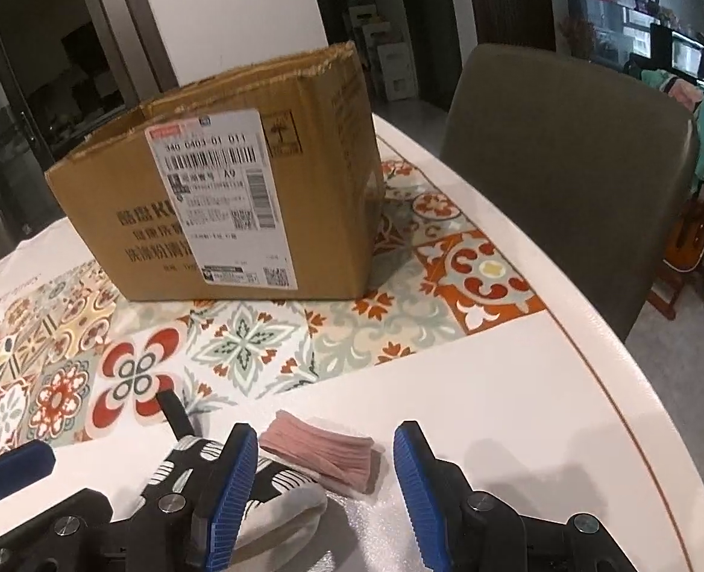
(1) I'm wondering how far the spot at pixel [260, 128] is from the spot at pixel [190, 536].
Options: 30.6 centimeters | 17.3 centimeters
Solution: 17.3 centimeters
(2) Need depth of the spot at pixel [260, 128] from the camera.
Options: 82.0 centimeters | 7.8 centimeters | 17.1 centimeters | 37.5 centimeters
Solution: 17.1 centimeters
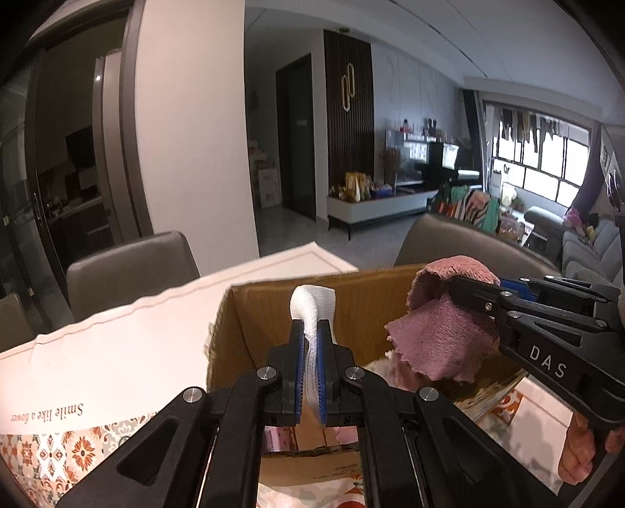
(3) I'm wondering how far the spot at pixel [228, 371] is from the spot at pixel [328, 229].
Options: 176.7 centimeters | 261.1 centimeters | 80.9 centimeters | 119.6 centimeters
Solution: 261.1 centimeters
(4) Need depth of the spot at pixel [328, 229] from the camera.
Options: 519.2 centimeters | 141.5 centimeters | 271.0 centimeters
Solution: 271.0 centimeters
